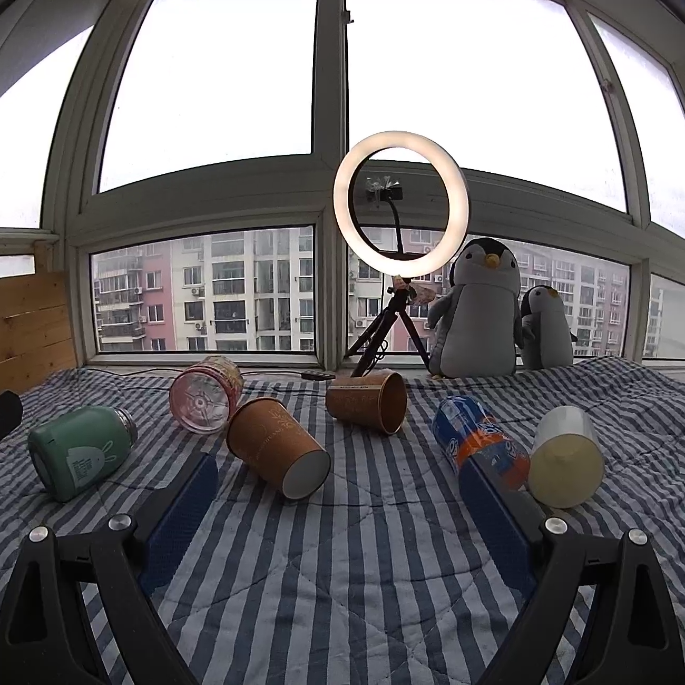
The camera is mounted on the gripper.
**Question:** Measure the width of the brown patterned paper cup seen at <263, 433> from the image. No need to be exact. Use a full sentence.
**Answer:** From the image, the width of the brown patterned paper cup seen at <263, 433> is estimated at 58 millimetres.

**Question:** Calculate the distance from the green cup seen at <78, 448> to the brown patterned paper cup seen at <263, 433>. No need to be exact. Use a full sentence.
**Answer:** The segment joining the green cup seen at <78, 448> and the brown patterned paper cup seen at <263, 433> has a length of 183 millimetres.

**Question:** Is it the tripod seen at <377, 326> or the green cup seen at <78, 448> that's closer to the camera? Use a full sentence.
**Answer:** Of the tripod seen at <377, 326> and the green cup seen at <78, 448>, nearest the camera position is the green cup.

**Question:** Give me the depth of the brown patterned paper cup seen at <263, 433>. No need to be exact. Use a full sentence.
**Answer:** The z-distance from the camera to the brown patterned paper cup seen at <263, 433> is 272 millimetres.

